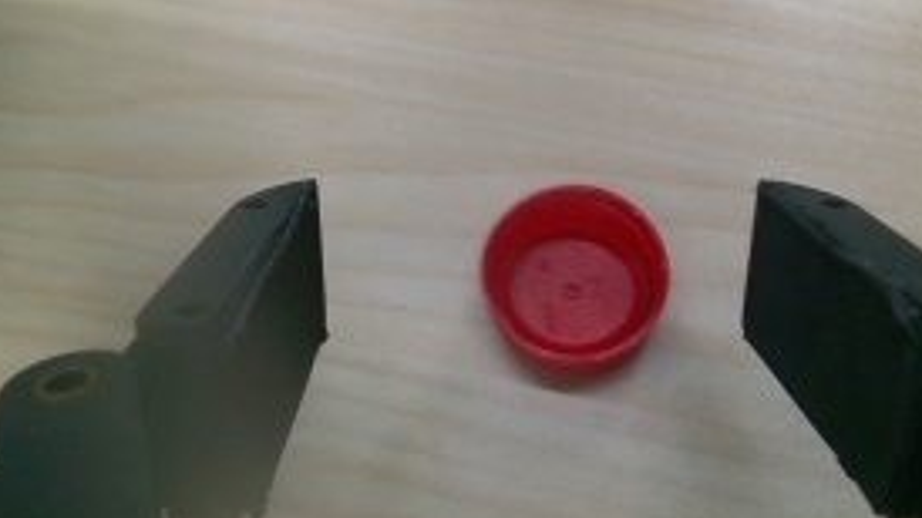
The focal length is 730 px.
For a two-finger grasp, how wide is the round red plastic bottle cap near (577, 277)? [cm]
3.3 centimetres.
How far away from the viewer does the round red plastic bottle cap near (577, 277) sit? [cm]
13.8 centimetres.
